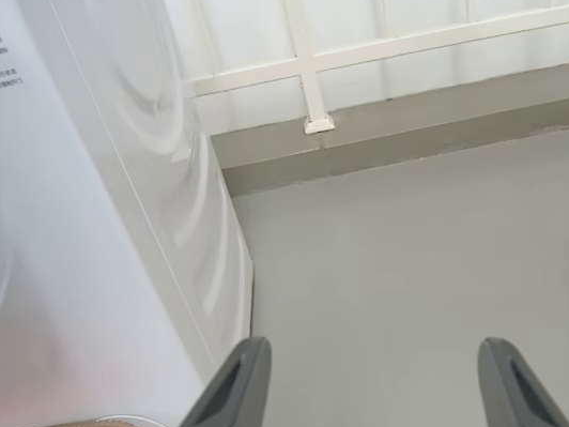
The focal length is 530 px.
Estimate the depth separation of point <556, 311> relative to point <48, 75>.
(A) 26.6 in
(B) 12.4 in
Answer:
(B)
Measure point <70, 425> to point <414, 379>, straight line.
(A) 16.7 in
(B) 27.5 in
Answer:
(A)
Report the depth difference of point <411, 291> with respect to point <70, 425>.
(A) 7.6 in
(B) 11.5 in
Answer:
(B)
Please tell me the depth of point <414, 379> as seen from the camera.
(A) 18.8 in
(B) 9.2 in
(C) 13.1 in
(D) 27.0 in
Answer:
(D)
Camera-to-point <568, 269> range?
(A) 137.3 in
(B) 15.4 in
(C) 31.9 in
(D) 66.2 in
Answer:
(C)
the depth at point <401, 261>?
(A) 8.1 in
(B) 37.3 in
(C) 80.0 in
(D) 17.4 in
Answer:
(B)
